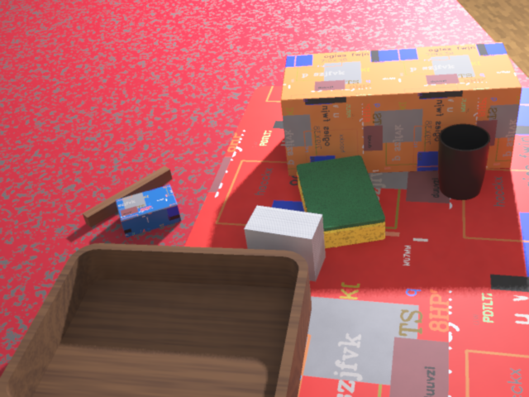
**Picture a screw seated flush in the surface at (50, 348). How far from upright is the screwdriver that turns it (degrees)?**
around 90°

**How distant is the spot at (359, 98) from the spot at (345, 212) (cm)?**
around 12.3 centimeters

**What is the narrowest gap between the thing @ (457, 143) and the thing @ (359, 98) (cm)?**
around 0.7 centimeters

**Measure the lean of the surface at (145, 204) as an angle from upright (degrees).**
around 90°

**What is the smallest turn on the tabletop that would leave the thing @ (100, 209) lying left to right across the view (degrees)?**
around 43°

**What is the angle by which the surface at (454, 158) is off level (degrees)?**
around 89°

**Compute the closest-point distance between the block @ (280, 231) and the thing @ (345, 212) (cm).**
around 0.5 centimeters

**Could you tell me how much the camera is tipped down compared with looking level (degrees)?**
around 38°

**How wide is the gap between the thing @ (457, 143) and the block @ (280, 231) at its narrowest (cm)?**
around 14.8 centimeters

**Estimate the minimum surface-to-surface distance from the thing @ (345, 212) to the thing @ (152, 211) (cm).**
around 13.0 centimeters

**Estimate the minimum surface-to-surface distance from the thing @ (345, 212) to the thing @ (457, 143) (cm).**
around 7.1 centimeters

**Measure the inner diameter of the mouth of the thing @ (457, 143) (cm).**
around 4.6 centimeters

